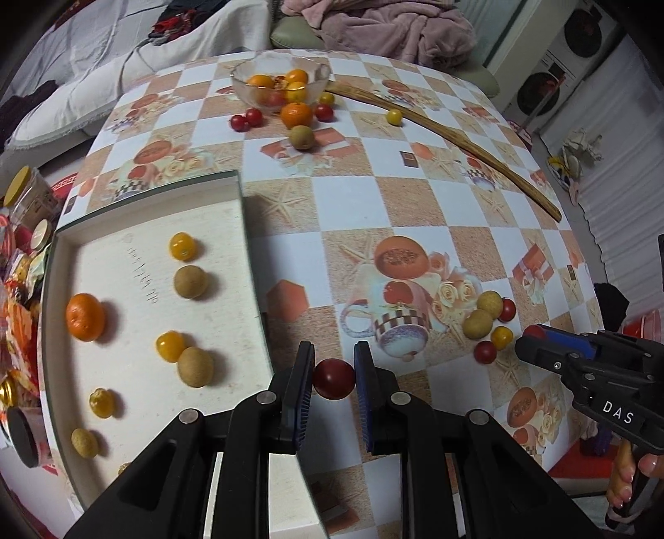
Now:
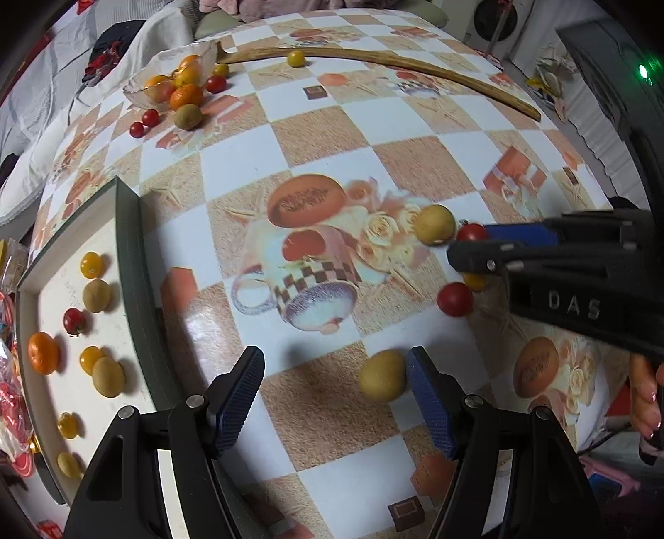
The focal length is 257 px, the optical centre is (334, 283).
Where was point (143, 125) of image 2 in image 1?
[245, 121]
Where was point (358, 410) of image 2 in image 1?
hidden
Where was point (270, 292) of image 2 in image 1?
[371, 323]
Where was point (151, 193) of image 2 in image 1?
[257, 197]
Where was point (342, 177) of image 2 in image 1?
[427, 246]
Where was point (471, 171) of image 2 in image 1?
[506, 261]
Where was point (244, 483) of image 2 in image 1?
[314, 473]
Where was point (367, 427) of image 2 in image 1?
hidden
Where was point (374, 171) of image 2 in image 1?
[447, 247]
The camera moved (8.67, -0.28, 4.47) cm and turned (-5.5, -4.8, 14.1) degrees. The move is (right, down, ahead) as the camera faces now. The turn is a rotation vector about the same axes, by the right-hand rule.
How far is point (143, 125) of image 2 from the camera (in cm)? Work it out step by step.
Same point in image 1: (245, 121)
Lens distortion: too large to triangulate
Depth ≈ 18.5 cm
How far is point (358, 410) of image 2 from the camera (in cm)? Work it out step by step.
Same point in image 1: hidden, so can't triangulate
Depth ≈ 13.1 cm
